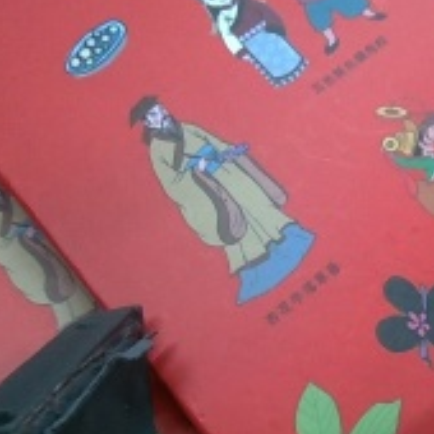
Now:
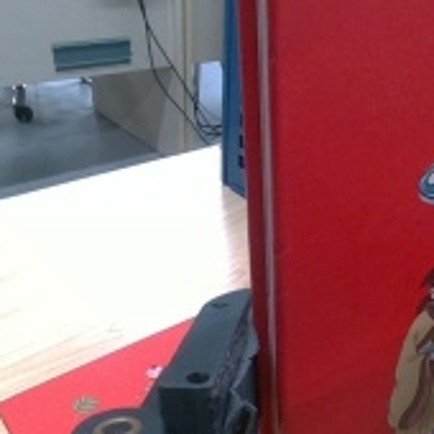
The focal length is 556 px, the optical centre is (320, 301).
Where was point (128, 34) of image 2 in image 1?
out of view
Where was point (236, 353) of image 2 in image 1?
on the gripper
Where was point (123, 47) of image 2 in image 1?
out of view
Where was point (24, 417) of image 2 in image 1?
out of view
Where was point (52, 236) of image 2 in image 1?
out of view
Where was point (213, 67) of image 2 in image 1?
out of view
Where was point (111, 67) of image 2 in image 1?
out of view
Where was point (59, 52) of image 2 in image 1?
out of view
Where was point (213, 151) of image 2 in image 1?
out of view
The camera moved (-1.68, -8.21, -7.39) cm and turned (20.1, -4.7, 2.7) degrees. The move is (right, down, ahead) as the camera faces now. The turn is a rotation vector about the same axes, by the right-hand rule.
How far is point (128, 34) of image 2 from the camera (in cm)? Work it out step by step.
Same point in image 1: out of view, so can't triangulate
Depth by eye ≈ 149.2 cm
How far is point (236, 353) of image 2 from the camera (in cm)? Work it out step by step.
Same point in image 1: it moves with the camera, so can't triangulate
Depth by eye ≈ 7.8 cm
